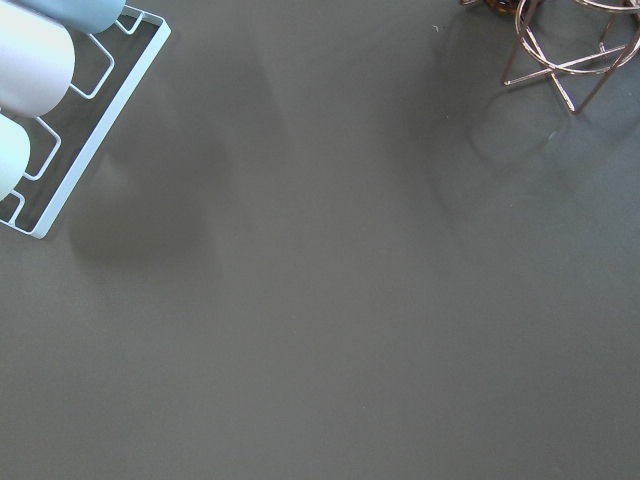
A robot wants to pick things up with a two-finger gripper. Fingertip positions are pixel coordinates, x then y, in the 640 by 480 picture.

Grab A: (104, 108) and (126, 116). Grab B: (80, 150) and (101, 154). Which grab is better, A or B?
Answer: B

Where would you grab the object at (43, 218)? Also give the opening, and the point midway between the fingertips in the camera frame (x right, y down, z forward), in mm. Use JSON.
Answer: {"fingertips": [[72, 160], [95, 169]], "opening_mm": 25, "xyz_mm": [-206, -68, 405]}

